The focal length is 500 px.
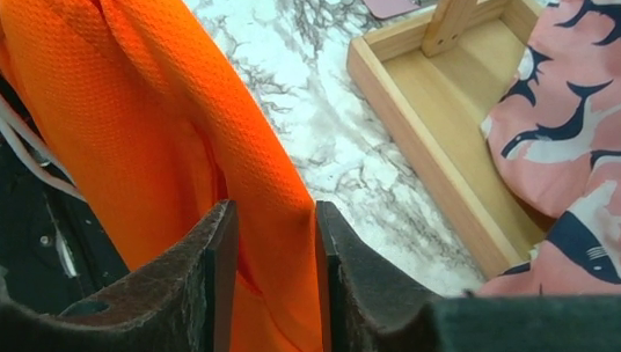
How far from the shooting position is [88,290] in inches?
18.83

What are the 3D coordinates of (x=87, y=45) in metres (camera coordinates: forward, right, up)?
(0.141, -0.064, 0.038)

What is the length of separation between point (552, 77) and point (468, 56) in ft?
0.330

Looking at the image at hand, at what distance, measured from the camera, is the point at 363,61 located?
0.556 metres

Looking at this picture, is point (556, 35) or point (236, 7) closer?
point (556, 35)

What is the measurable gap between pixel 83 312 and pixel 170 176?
10.4cm

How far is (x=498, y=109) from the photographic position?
0.564m

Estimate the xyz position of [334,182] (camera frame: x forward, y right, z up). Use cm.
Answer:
(54.0, 2.5, -0.6)

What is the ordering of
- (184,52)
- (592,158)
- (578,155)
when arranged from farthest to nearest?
(578,155) > (592,158) > (184,52)

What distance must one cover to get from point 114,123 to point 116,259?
1.225 ft

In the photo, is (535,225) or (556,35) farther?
(556,35)

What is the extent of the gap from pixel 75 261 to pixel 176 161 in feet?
1.250

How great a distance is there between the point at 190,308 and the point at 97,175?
4.02 inches

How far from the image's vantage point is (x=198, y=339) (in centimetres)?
8.6

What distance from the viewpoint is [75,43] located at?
0.459ft

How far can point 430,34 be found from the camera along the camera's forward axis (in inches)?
23.11

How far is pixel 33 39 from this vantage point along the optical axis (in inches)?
5.47

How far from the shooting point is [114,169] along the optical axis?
16.5cm

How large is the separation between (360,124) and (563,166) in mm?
211

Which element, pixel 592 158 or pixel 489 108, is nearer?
pixel 592 158

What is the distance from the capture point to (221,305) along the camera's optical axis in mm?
109

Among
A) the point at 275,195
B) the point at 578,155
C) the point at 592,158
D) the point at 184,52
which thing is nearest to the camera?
the point at 184,52

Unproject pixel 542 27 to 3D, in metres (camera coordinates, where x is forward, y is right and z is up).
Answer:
(0.585, 0.273, 0.175)
